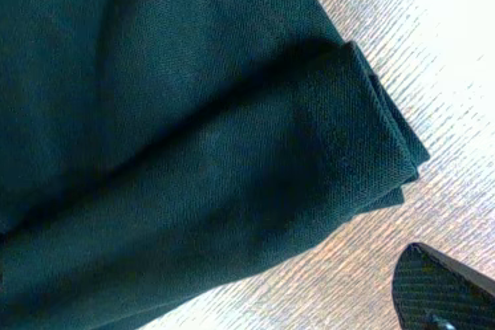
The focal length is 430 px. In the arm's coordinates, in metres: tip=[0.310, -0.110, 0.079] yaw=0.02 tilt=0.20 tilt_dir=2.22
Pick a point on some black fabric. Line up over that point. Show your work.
Black fabric: at (76, 88)
Going straight down, the gripper lands at: (221, 136)
Offset right in the image ≈ -0.062 m
Offset up in the image ≈ 0.017 m
Image right, in the arm's axes = (cos(yaw), sin(yaw)) = (cos(0.02), sin(0.02)) = (1.000, 0.020)
Image up, in the arm's axes = (-sin(yaw), cos(yaw)) = (-0.020, 1.000)
Move = offset right × image right + offset up × image up = -0.062 × (1.000, 0.020) + 0.017 × (-0.020, 1.000) = (-0.062, 0.016) m
New position = tip + move = (0.310, -0.110) + (-0.062, 0.016) = (0.248, -0.094) m
Length of the move = √((-0.062)² + 0.016²) = 0.064 m
Lined up to begin with (within 0.02 m)? 0.064 ≥ 0.02, so no
